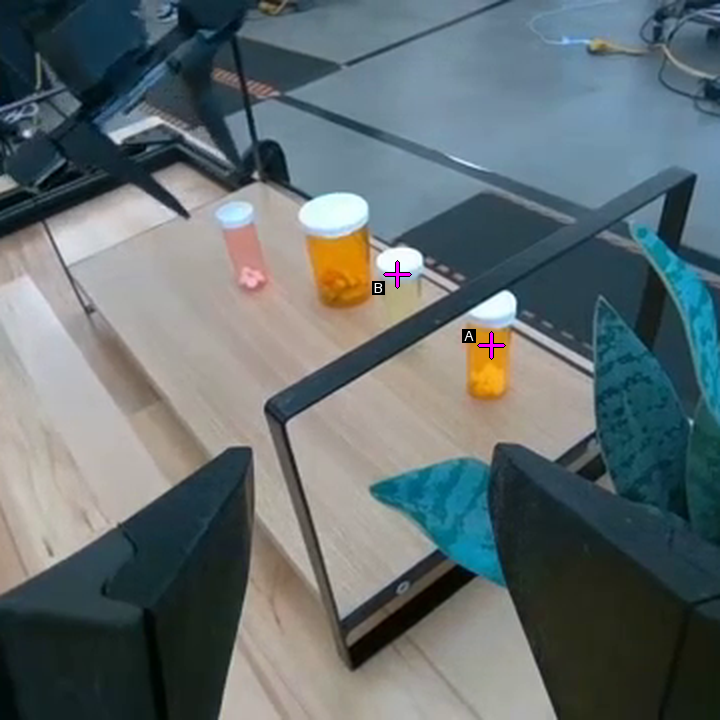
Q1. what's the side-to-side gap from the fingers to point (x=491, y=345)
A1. 8.4 centimeters to the right.

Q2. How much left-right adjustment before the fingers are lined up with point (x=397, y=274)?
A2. It comes to 3.7 centimeters to the right.

